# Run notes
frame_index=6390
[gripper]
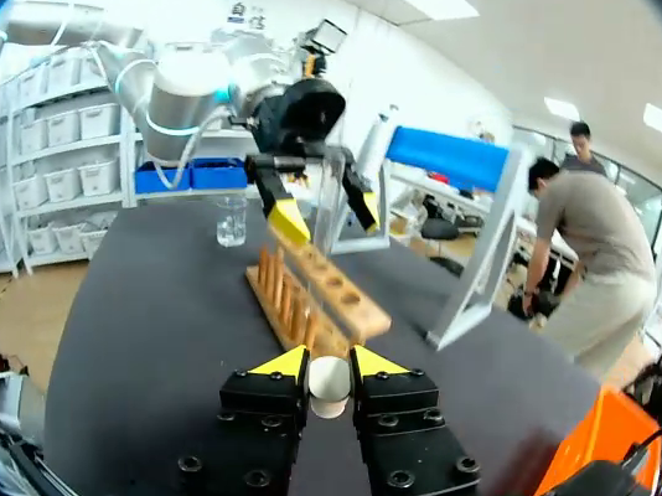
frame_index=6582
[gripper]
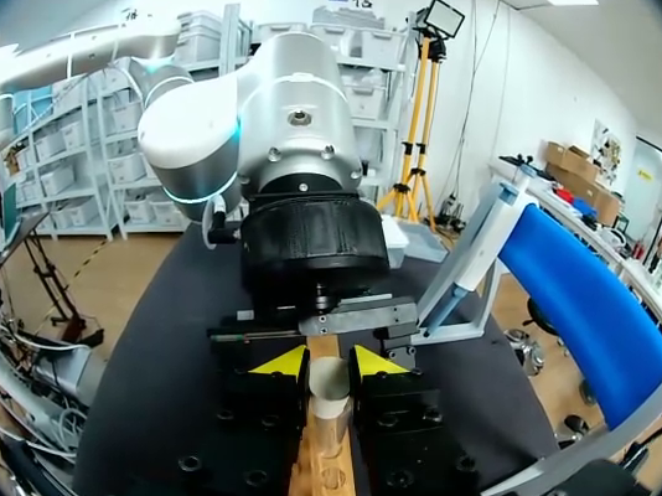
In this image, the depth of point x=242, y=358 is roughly 34.2 centimeters.
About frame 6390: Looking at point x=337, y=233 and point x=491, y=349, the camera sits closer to point x=491, y=349.
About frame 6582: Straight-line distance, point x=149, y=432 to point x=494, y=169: 261.2 centimeters.
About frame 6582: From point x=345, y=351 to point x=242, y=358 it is 15.3 centimeters.
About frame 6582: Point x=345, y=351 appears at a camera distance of 36.7 centimeters.
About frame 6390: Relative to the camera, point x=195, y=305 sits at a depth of 31.7 centimeters.
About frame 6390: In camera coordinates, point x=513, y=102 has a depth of 360.9 centimeters.
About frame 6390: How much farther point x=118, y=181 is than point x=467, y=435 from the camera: 127.3 centimeters.
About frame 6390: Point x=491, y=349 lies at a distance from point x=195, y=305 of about 43.0 centimeters.
